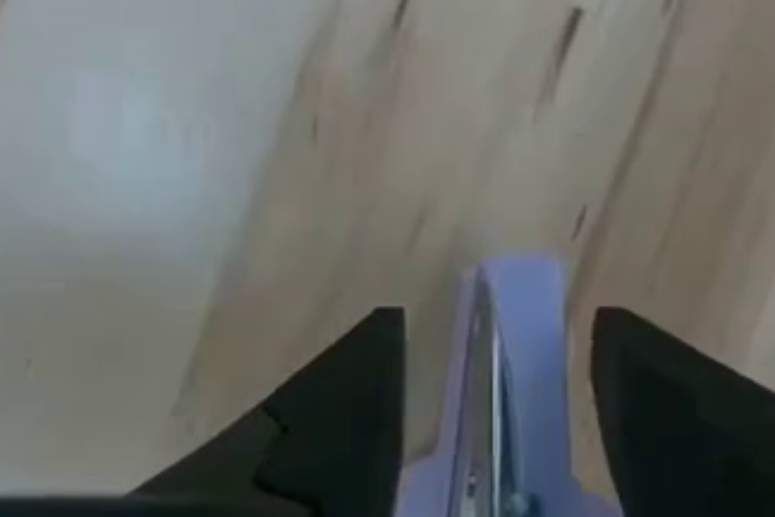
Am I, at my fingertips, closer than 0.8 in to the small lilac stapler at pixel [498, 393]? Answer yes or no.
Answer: Yes.
